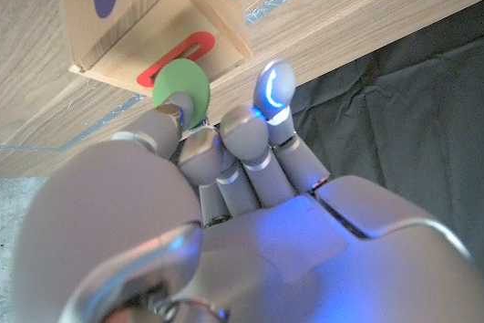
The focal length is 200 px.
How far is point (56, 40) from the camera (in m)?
0.20
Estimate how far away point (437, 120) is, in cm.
41.6
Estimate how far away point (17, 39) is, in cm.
18.6
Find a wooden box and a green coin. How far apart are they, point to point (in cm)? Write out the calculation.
Wooden box: at (133, 31), depth ≈ 10.8 cm
Green coin: at (181, 77), depth ≈ 11.6 cm
Gap in the image plane ≈ 3.1 cm
Depth gap = 11.6 - 10.8 = 0.8 cm
Straight-line distance = sqrt(gap in the image plane^2 + depth gap^2) = sqrt(3.1^2 + 0.8^2) = 3.2 cm
